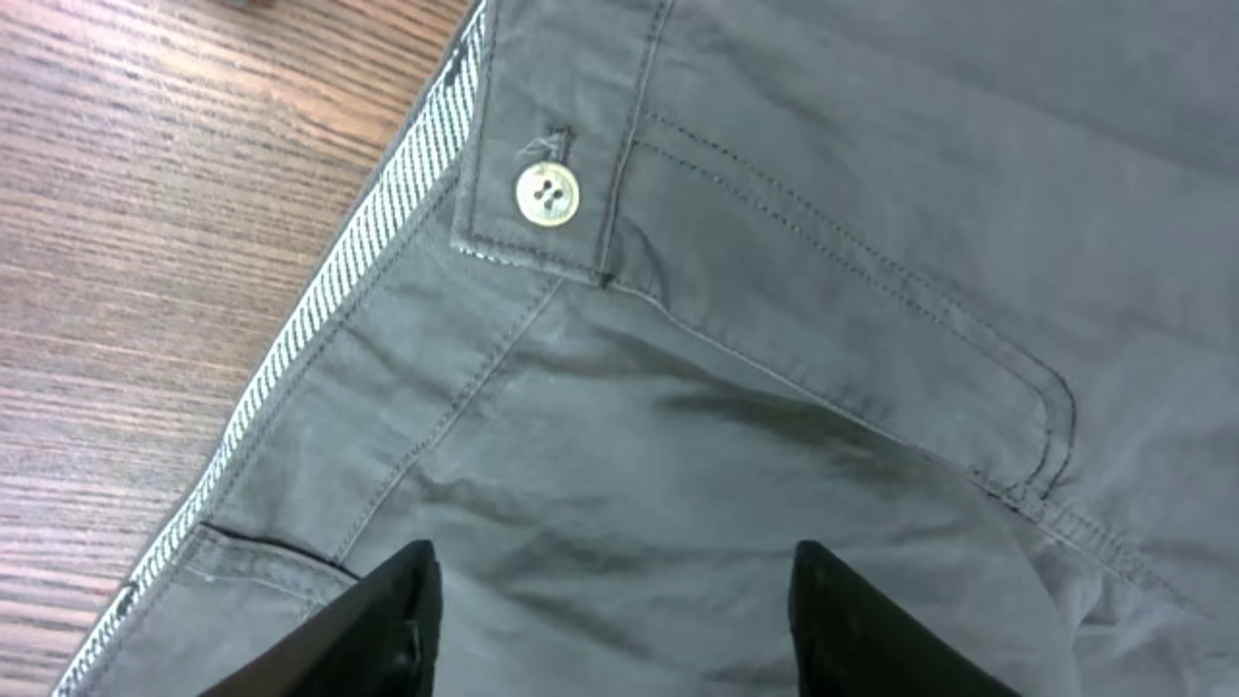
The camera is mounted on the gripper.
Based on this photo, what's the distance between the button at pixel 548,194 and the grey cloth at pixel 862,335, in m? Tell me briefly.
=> Best guess: 0.099 meters.
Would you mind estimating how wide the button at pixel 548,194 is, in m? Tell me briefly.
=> About 0.015 meters, judging by the image.
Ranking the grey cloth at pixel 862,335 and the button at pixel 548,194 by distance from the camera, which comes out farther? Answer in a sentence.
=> I think the grey cloth.
